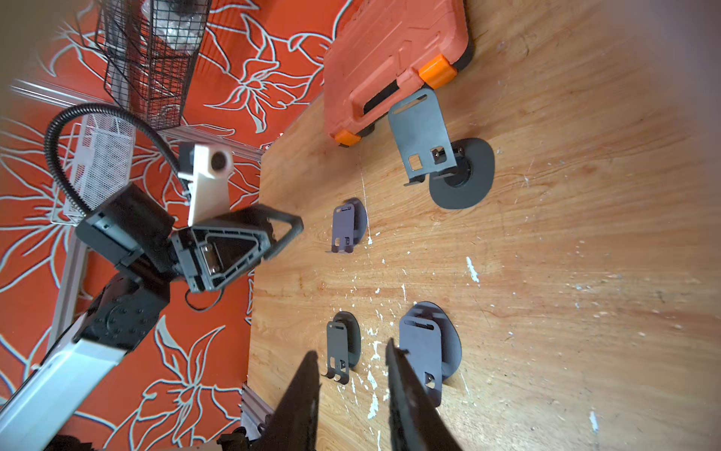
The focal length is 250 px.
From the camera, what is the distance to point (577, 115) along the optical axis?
0.754 feet

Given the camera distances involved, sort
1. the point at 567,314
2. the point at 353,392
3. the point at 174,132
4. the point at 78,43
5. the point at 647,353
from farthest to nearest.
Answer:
the point at 174,132 > the point at 78,43 > the point at 353,392 > the point at 567,314 > the point at 647,353

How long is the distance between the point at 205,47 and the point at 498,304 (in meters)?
0.696

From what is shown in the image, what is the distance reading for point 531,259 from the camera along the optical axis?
244 millimetres

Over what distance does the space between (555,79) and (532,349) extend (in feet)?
0.795

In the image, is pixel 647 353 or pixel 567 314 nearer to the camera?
pixel 647 353

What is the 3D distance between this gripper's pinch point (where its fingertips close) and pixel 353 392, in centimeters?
37.8

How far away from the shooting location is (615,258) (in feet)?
0.657

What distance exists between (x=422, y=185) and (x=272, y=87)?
1.675ft

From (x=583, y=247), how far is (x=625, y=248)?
2.4 cm

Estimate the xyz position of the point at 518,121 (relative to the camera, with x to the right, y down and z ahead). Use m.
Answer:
(0.176, -0.097, 0.268)

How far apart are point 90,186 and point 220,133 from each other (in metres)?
0.360

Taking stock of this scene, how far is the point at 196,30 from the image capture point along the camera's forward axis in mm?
343

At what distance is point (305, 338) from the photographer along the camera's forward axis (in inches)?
21.42

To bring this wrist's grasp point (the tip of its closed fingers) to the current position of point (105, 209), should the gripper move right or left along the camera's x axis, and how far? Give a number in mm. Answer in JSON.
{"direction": "left", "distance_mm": 264}

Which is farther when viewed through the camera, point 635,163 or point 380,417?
point 380,417

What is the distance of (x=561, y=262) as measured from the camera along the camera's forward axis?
22.6cm

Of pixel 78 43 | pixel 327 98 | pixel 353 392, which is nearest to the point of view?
pixel 353 392

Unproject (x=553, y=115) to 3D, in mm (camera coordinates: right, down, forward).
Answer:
(194, -94, 244)

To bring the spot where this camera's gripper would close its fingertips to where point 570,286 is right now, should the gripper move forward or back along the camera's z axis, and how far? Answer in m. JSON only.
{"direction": "forward", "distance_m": 0.124}

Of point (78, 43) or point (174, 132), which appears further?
point (174, 132)

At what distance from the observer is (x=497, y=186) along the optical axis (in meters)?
0.276

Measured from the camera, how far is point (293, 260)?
0.631 metres

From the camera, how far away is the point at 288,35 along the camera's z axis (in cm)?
52.3

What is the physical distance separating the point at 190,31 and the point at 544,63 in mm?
432

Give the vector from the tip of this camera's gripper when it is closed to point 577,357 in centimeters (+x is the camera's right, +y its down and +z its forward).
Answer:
(18.7, 5.6, 11.5)

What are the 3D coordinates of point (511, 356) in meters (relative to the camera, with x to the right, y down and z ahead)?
(0.155, 0.124, 0.247)
